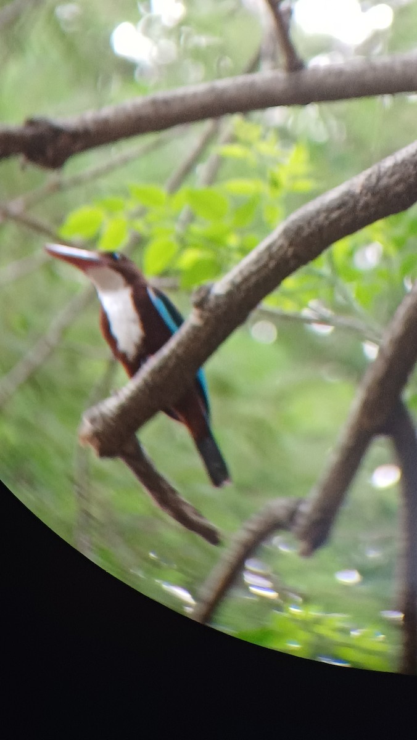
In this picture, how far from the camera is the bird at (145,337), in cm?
85.1 cm
